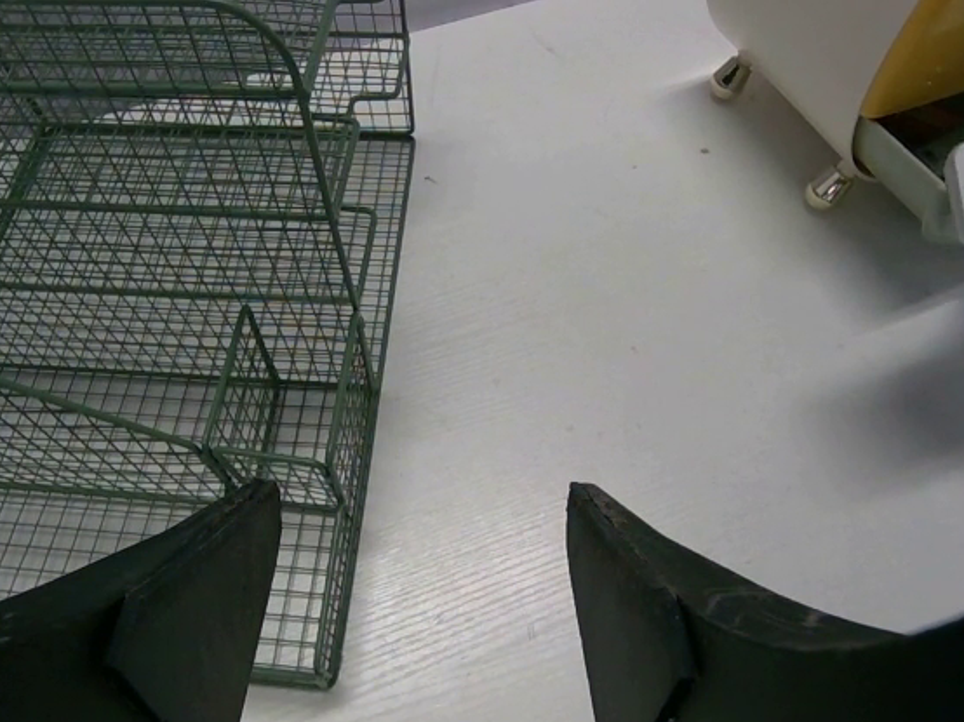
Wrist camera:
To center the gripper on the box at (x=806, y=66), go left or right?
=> right
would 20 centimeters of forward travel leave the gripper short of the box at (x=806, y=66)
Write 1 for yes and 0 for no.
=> 1
